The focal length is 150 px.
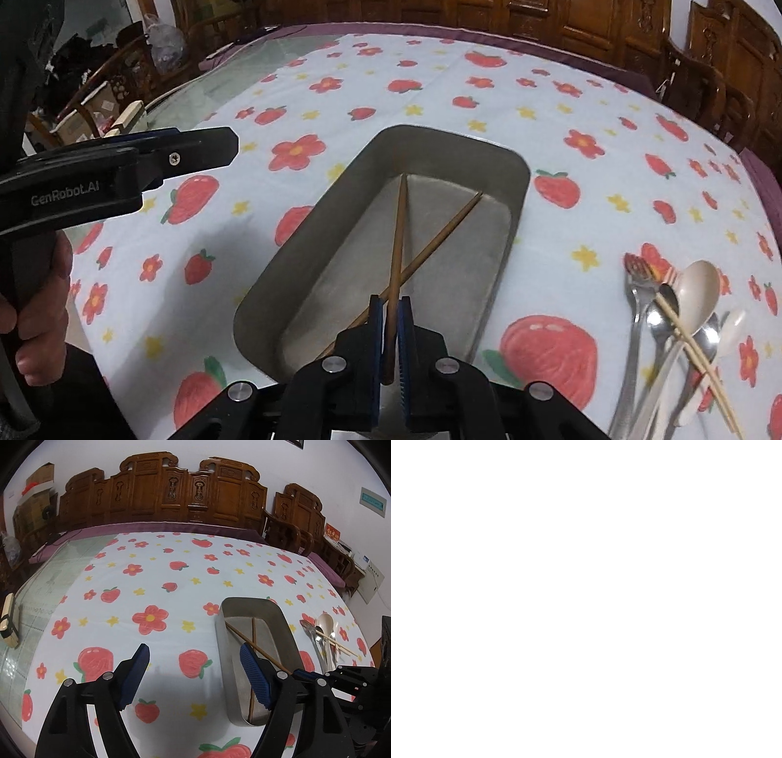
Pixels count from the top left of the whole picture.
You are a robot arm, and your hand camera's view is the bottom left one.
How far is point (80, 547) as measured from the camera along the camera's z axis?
1.601 feet

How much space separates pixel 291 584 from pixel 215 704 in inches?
17.13

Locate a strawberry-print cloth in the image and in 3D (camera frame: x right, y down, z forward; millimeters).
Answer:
(171,577), at (-60, -73, 371)

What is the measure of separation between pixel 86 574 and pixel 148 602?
24.8cm

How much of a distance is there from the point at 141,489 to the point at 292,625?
138.8 cm

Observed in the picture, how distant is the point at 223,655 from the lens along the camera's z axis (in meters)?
0.213

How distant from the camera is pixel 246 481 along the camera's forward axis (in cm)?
89.9

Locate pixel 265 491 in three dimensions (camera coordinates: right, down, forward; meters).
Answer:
(0.625, -1.020, 0.931)

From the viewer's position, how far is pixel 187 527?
0.990 meters

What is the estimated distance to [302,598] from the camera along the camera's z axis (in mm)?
382

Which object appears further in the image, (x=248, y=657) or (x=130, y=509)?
(x=130, y=509)

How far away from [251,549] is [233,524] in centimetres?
72.5

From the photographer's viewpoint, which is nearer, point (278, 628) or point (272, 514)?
point (278, 628)

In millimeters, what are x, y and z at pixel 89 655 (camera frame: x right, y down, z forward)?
(-185, 87, 203)

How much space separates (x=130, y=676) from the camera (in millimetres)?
78

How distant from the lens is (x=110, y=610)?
0.277 m

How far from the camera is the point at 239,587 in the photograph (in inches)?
14.71

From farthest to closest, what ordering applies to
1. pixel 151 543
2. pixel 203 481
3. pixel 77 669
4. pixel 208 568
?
pixel 203 481 → pixel 151 543 → pixel 208 568 → pixel 77 669
